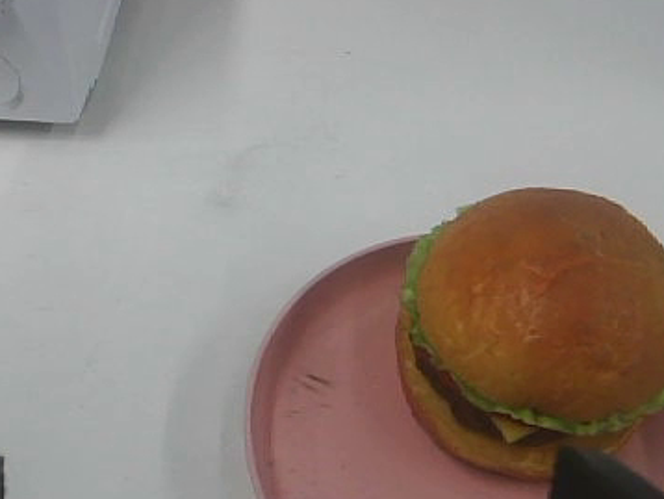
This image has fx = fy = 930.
Q1. please estimate depth for the point at (106, 2)
Reply in plain English.
A1. It's about 539 millimeters away.

Q2. Where along the depth axis is the point at (86, 360), counting from the camera? Reply in plain English.
A2. Approximately 415 millimeters.

Q3. closest to cam between the point at (62, 0) and the point at (460, 140)? Reply in plain English.
A3. It's the point at (62, 0).

Q4. Check whether the distance from the camera to the point at (173, 93) exceeds 1000 millimeters.
A4. no

Q5. Which of the point at (638, 318) and the point at (49, 396) is at the greater distance from the camera? Reply in plain English.
A5. The point at (49, 396) is further.

Q6. Report the point-to-point distance between the point at (62, 0) and the point at (49, 396). Reply in plain English.
A6. Roughly 191 millimeters in a straight line.

